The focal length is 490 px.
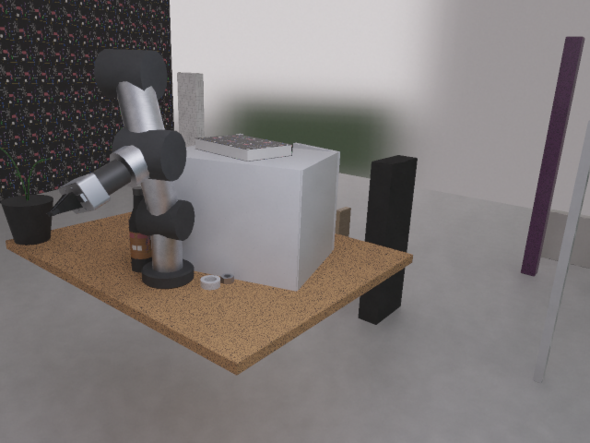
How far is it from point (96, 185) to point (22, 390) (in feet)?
5.175

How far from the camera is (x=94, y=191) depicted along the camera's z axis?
0.868 m

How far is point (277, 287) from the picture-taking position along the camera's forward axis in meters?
1.273

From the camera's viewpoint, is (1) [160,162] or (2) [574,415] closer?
(1) [160,162]

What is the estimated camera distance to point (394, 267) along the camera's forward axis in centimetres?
144.6

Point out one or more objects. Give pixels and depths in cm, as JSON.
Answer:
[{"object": "book", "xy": [243, 147], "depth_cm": 126.5}]

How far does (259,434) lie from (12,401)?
101.2 centimetres

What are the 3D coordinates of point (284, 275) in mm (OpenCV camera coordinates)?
(-27, 139, 1256)

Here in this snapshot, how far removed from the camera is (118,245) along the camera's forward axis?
5.002 feet

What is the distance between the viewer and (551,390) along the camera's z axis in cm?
215.2

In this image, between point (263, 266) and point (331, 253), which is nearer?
point (263, 266)

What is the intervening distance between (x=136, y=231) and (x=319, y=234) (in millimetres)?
497

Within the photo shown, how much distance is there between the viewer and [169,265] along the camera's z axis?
1247mm

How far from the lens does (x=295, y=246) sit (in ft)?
4.010

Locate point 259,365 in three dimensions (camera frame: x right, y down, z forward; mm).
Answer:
(-165, 665, 2254)

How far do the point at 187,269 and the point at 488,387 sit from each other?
1566 mm

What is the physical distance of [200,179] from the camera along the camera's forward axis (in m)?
1.268

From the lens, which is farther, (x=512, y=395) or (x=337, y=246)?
(x=512, y=395)
